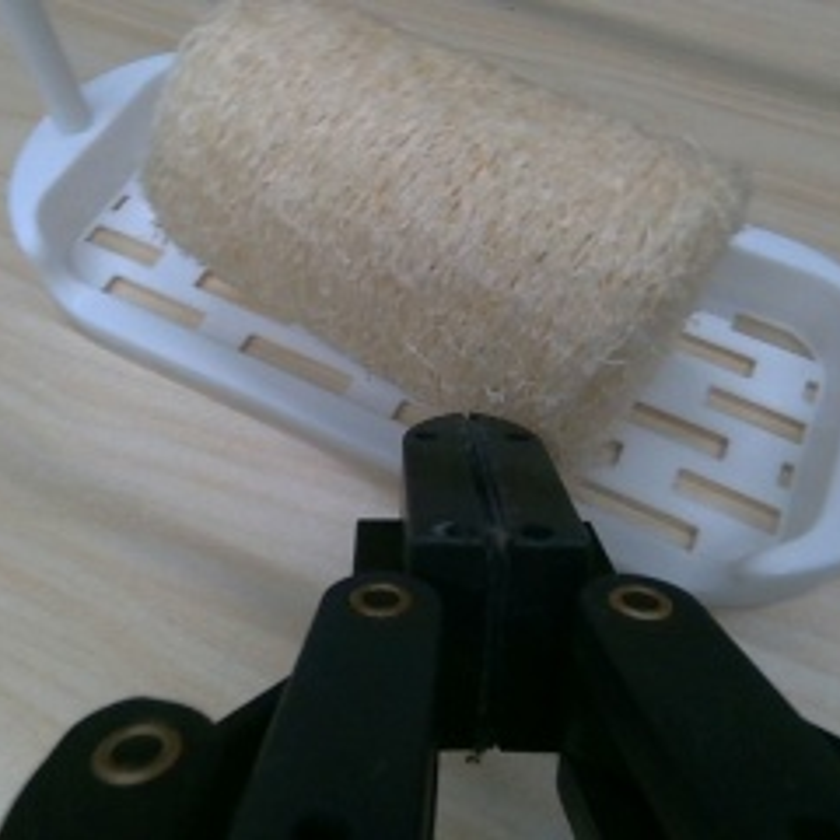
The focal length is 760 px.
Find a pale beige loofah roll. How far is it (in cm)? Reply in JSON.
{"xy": [530, 211], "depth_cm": 9.5}
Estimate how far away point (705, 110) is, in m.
0.17
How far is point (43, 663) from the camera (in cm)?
11.8
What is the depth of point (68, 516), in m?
0.13
